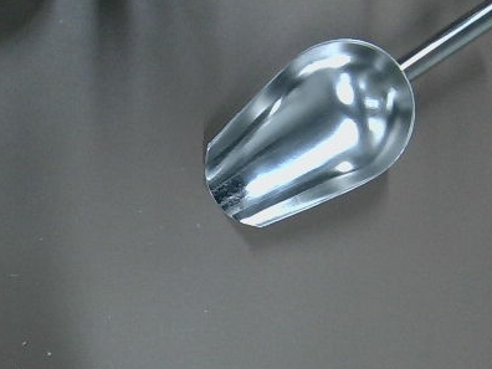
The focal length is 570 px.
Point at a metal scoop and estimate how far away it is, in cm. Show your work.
Pixel: (326, 127)
Edges: (321, 43), (409, 138)
Span in the image = √((409 − 321)² + (138 − 43)²) = 129 px
Actual span ≈ 8.7 cm
Depth = focal length × actual span / span in the image = 570 × 8.7 / 129 = 38.4 cm
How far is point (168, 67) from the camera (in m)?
0.42
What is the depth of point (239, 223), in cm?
42.2
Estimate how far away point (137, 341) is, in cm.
42.0
